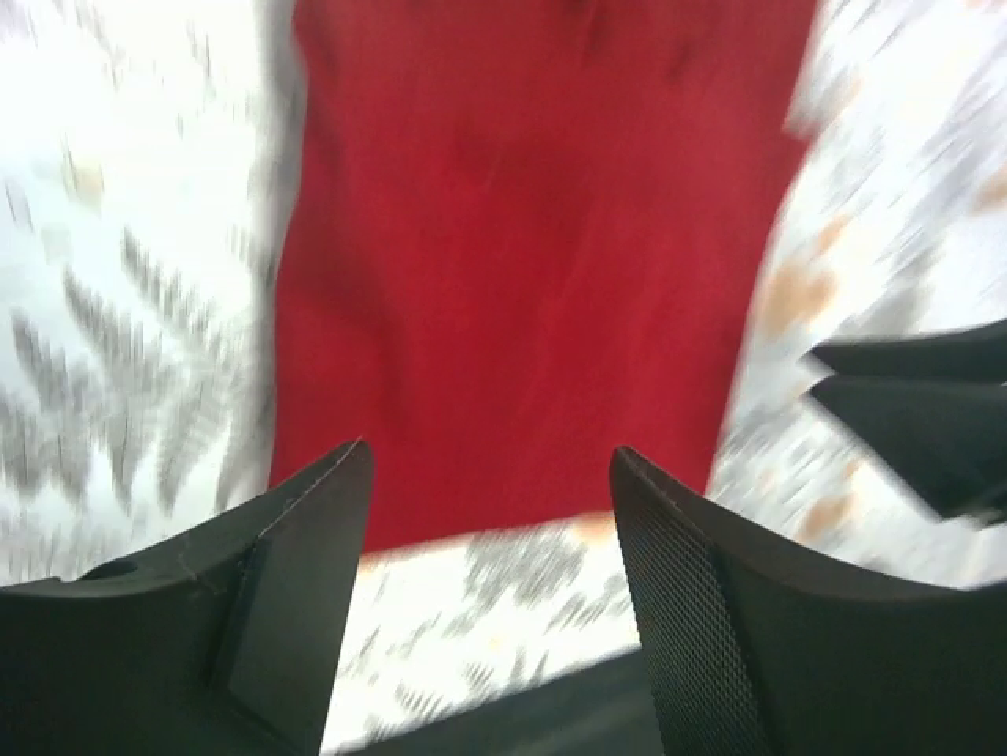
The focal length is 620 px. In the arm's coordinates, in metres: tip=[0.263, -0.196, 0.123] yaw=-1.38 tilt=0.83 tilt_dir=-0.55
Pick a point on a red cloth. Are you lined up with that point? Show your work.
Red cloth: pixel (543, 181)
Where the gripper would land if it went straight down: (339, 375)
Gap right in the image ~ 0.085 m
Gap up in the image ~ 0.065 m
Image right, in the arm's axes = (cos(yaw), sin(yaw)) = (cos(-1.38), sin(-1.38)) = (0.190, -0.982)
Image up, in the arm's axes = (-sin(yaw), cos(yaw)) = (0.982, 0.190)
Move = gap right * image right + gap up * image up = 0.085 * (0.190, -0.982) + 0.065 * (0.982, 0.190) = (0.080, -0.071) m
Target = tip + move = (0.263, -0.196) + (0.080, -0.071) = (0.343, -0.267) m
Length of the move = sqrt(0.080**2 + (-0.071)**2) = 0.107 m
Lined up (within 0.02 m)? 0.107 >= 0.02, so no
